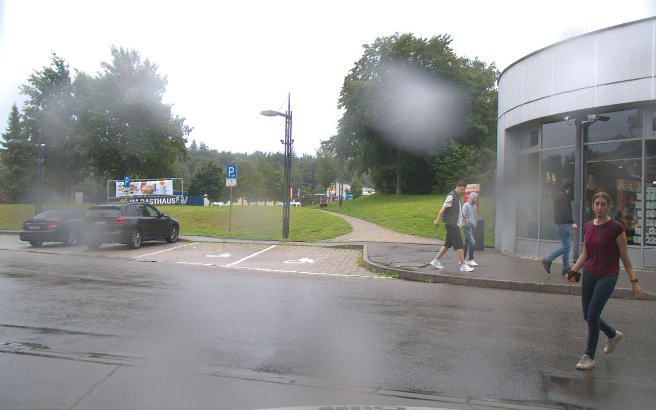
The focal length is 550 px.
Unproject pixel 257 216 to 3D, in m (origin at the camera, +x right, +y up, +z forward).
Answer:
(-3.93, -0.74, 28.71)

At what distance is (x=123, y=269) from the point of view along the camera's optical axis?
13464 millimetres

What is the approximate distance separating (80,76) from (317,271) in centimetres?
4336

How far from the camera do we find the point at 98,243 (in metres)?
19.9

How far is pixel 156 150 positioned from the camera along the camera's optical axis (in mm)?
52795

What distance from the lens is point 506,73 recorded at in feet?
56.0

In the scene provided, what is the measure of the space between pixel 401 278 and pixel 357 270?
1811 millimetres

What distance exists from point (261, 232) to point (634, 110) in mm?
16725

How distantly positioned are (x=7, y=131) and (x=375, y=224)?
114 ft

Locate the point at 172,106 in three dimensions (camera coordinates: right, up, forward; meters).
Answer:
(-18.26, 10.30, 62.68)

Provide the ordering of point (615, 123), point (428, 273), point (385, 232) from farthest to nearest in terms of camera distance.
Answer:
point (385, 232)
point (615, 123)
point (428, 273)

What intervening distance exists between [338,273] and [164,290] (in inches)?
168

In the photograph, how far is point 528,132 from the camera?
1639 cm

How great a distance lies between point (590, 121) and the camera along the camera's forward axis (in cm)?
1376

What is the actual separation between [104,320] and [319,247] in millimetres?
12551

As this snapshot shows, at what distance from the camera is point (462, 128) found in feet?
159

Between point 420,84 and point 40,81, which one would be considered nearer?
point 420,84

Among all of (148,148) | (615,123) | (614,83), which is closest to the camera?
(614,83)

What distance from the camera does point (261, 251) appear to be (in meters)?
18.3

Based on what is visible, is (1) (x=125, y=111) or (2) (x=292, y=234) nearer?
(2) (x=292, y=234)

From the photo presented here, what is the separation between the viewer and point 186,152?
181 ft

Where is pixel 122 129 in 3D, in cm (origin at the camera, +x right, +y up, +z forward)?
(-2022, 661, 5288)
